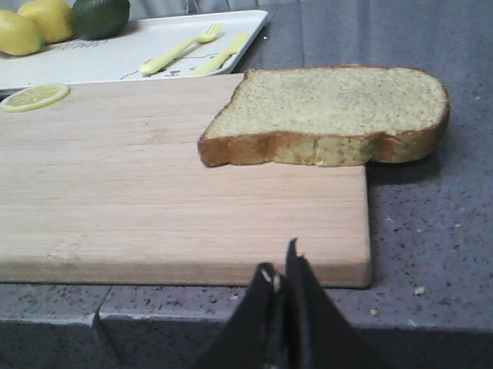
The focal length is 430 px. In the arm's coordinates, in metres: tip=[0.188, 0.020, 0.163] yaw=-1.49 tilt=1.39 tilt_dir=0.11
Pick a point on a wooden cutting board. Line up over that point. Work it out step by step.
Wooden cutting board: pixel (131, 187)
Spot straight below the gripper: below the image
Gap right in the image ≈ -0.092 m
Gap up in the image ≈ 0.126 m
Image right, in the arm's axes = (cos(yaw), sin(yaw)) = (cos(-1.49), sin(-1.49)) = (0.081, -0.997)
Image up, in the arm's axes = (-sin(yaw), cos(yaw)) = (0.997, 0.081)
Move = gap right * image right + gap up * image up = -0.092 * (0.081, -0.997) + 0.126 * (0.997, 0.081) = (0.118, 0.102) m
New position = tip + move = (0.188, 0.020) + (0.118, 0.102) = (0.306, 0.122) m
Length of the move = sqrt(0.118^2 + 0.102^2) = 0.156 m
Lined up already (within 0.02 m)? 0.156 >= 0.02, so no
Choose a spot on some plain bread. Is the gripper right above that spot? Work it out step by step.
Plain bread: pixel (327, 113)
Spot straight below the gripper: below the image
Gap right in the image ≈ 0.026 m
Gap up in the image ≈ 0.159 m
Image right, in the arm's axes = (cos(yaw), sin(yaw)) = (cos(-1.49), sin(-1.49)) = (0.081, -0.997)
Image up, in the arm's axes = (-sin(yaw), cos(yaw)) = (0.997, 0.081)
Move = gap right * image right + gap up * image up = 0.026 * (0.081, -0.997) + 0.159 * (0.997, 0.081) = (0.161, -0.013) m
New position = tip + move = (0.188, 0.020) + (0.161, -0.013) = (0.349, 0.007) m
Length of the move = sqrt(0.161^2 + (-0.013)^2) = 0.162 m
Lined up (within 0.02 m)? 0.162 >= 0.02, so no
